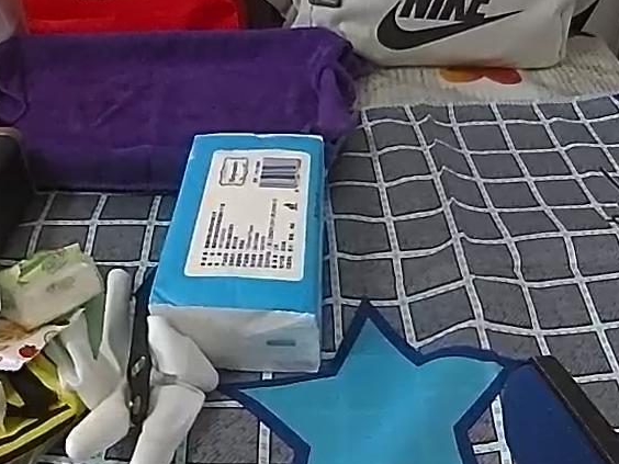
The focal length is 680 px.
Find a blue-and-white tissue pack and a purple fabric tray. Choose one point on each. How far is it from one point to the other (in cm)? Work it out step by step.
Blue-and-white tissue pack: at (243, 256), depth ≈ 37.1 cm
Purple fabric tray: at (108, 112), depth ≈ 61.3 cm
Gap across the image ≈ 15.0 cm
Depth gap = 61.3 - 37.1 = 24.2 cm
Distance = sqrt(gap across the image^2 + depth gap^2) = sqrt(15.0^2 + 24.2^2) = 28.5 cm
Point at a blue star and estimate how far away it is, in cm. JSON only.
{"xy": [382, 419], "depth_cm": 33.3}
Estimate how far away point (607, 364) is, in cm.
34.0
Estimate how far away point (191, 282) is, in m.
0.36
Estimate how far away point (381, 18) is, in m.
0.62
